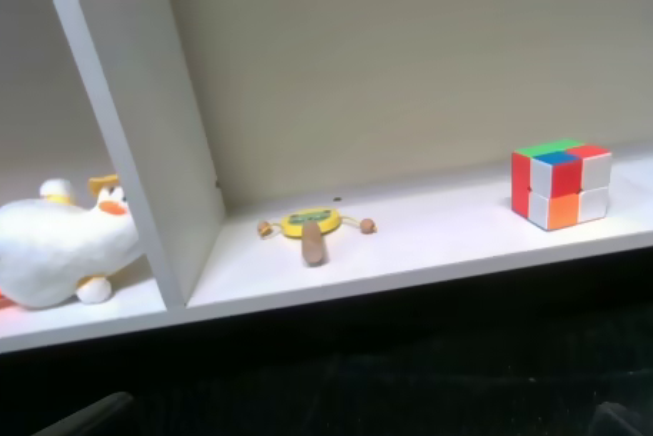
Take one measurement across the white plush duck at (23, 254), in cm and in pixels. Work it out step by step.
True size ≈ 7.3 cm
Endpoints: (15, 202), (32, 306)
Size in pixels = √((32 - 15)² + (306 - 202)²) = 105 px
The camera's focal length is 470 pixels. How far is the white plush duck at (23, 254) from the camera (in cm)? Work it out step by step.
Distance = focal length × true size / size in pixels = 470 × 7.3 / 105 = 32.7 cm
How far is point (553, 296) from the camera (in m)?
0.402
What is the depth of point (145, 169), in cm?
28.7
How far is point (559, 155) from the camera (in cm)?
33.5
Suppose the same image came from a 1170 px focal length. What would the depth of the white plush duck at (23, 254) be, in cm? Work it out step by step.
Distance = focal length × true size / size in pixels = 1170 × 7.3 / 105 = 81.3 cm
